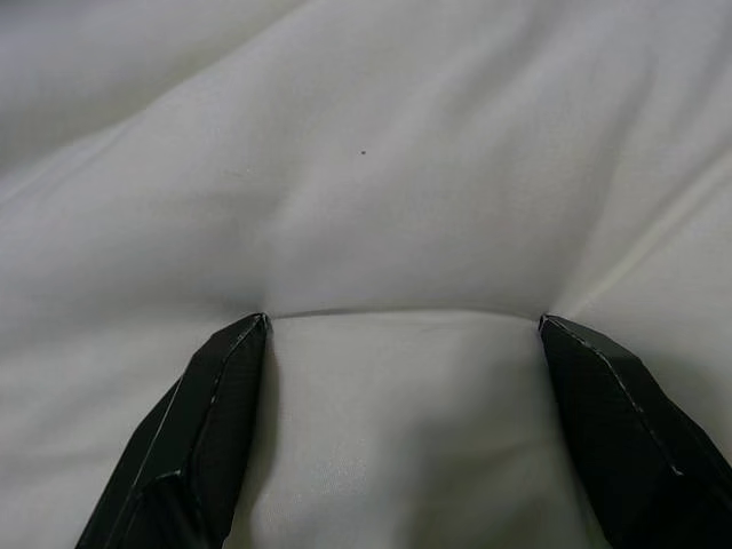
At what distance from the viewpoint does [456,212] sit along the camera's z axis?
0.316 ft

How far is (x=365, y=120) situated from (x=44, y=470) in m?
0.102

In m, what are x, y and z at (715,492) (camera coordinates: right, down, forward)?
(0.047, 0.030, 0.062)

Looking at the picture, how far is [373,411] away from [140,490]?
42 millimetres

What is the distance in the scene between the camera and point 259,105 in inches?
3.86

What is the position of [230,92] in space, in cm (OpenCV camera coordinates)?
(-2.9, -3.8, 9.8)

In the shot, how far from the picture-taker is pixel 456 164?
0.094 meters

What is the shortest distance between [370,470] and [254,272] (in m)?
0.047

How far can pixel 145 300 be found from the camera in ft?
0.325

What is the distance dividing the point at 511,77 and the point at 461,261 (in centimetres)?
4.2

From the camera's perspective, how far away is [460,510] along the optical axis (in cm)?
8.4

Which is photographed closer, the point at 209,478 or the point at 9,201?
the point at 209,478

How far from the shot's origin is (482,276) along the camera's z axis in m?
0.100

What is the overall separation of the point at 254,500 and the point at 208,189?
2.45 inches

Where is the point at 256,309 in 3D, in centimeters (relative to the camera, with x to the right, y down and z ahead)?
(-2.5, 0.9, 10.5)

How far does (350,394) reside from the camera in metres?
0.093

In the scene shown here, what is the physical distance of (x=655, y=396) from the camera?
0.075 metres

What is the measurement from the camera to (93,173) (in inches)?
3.95

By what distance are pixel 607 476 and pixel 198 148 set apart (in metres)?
0.101

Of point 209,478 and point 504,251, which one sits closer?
point 209,478
